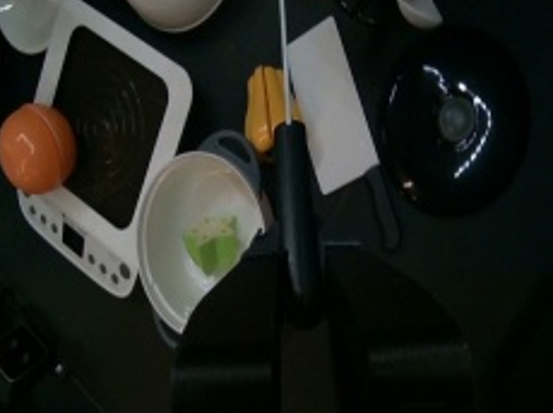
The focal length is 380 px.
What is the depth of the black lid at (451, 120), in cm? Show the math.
True size ≈ 10.6 cm
Edge pixels: (381, 120), (527, 120)
Size in pixels = 527 − 381 = 146 px
Depth = focal length × true size / size in pixels = 380 × 10.6 / 146 = 27.6 cm
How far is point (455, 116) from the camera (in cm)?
27.8
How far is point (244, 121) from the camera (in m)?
0.34
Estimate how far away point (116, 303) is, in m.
0.39
